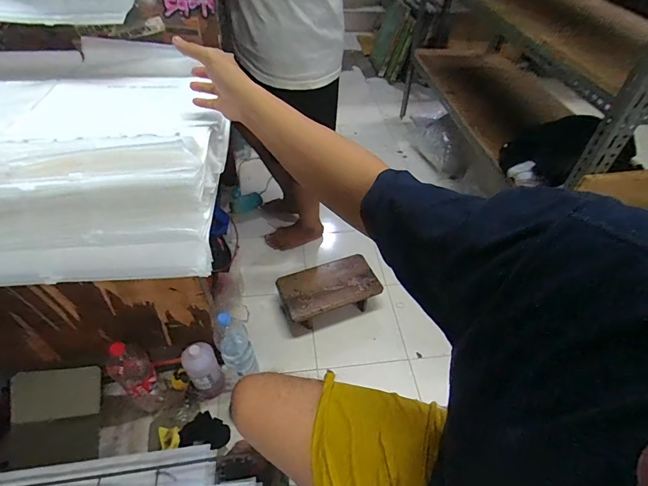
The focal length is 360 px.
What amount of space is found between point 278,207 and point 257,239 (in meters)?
0.157

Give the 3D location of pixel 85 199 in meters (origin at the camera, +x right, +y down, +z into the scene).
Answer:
(-0.258, -0.047, 0.389)

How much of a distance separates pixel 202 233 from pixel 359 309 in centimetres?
89.8

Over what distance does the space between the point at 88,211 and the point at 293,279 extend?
85.0 cm

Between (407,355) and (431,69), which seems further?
(431,69)

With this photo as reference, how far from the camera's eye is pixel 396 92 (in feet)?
8.199

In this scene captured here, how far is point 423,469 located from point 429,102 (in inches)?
81.99

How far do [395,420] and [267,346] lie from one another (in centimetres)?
68.1

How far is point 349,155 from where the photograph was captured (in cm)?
44.6

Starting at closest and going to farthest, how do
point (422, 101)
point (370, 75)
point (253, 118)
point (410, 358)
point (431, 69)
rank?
point (253, 118)
point (410, 358)
point (431, 69)
point (422, 101)
point (370, 75)

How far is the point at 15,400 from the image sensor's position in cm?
89.2

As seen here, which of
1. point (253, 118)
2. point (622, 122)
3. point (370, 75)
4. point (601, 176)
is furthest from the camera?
point (370, 75)

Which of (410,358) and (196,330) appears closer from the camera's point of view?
(196,330)

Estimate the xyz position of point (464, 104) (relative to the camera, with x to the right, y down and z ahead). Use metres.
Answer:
(0.546, -0.540, 1.398)

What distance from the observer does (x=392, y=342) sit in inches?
46.40

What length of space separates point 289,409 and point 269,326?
24.95 inches

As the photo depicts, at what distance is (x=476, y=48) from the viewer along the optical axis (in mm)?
1745

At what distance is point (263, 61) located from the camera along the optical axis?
2.760ft

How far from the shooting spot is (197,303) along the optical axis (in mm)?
871

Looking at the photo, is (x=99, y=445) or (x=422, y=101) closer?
(x=99, y=445)

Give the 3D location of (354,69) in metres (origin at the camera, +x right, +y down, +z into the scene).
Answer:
(0.217, -1.216, 2.522)

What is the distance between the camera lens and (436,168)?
1795 millimetres

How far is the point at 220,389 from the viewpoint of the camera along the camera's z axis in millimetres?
1058
